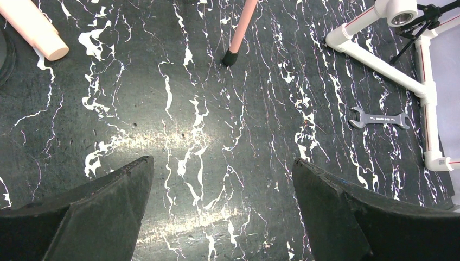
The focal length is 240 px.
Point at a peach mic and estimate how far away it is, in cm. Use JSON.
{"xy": [32, 24], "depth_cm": 24.3}
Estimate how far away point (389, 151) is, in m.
0.536
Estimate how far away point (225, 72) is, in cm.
37.3
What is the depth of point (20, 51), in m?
0.257
